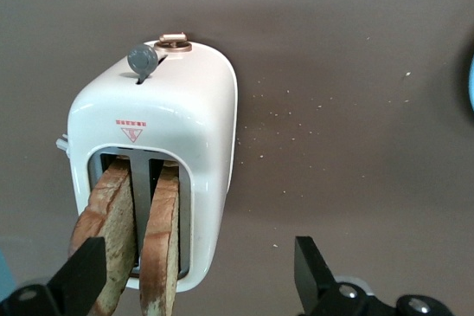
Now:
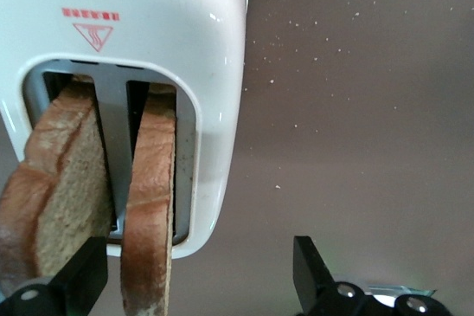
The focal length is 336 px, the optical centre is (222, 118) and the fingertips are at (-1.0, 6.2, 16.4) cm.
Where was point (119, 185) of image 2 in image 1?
[141, 228]
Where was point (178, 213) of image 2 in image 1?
[182, 251]
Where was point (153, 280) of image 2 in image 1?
[158, 279]
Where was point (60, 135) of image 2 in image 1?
[109, 191]
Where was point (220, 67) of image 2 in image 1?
[204, 151]
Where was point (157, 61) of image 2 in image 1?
[166, 147]
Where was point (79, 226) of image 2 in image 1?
[114, 253]
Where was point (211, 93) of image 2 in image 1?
[199, 166]
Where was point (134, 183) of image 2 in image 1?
[150, 220]
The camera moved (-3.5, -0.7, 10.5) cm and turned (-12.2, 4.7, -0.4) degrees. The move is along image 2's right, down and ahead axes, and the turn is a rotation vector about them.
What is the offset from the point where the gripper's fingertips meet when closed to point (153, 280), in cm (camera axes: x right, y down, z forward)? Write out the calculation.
In image 1: (158, 279)
Lens distortion: small
Without the rotation = (158, 279) rotated by (12.2, -4.7, 0.4) degrees = (134, 200)
Parallax in y = 200 - 280 = -80 px
Pixels from centre = 200 - 118 = 82 px
Depth = (focal length · move down - pixels from centre · move ahead) / parallax = (336 · (-0.7) - 82 · 10.5) / (-80) = (-235.2 - 861) / (-80) = -1096.2 / (-80) = 13.7 cm
Right of the camera = (x - centre x) · depth / focal length = (153 - 222) · 13.7 / 336 = -2.8 cm
Down from the camera = (y - centre y) · depth / focal length = (280 - 118) · 13.7 / 336 = 6.6 cm
From the fingertips = (right, down, depth) - fingertips = (-2.8, 6.6, 13.7) - (-1.0, 6.2, 16.4) = (-1.8, 0.4, -2.7) cm
Between the fingers? maybe
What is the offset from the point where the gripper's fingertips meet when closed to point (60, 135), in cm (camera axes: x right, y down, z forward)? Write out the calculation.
In image 1: (109, 191)
Lens distortion: small
Without the rotation = (109, 191) rotated by (12.2, -4.7, 0.4) degrees = (80, 119)
Parallax in x = 80 - 60 = 20 px
Pixels from centre = 80 - 222 = -142 px
Depth = (focal length · move right - pixels from centre · move ahead) / parallax = (336 · (-3.5) - (-142) · 10.5) / 20 = (-1176 - (-1491)) / 20 = 315 / 20 = 15.8 cm
Right of the camera = (x - centre x) · depth / focal length = (60 - 222) · 15.8 / 336 = -7.6 cm
Down from the camera = (y - centre y) · depth / focal length = (135 - 118) · 15.8 / 336 = 0.8 cm
From the fingertips = (right, down, depth) - fingertips = (-7.6, 0.8, 15.8) - (-1.0, 6.2, 16.4) = (-6.6, -5.4, -0.6) cm
Between the fingers? no
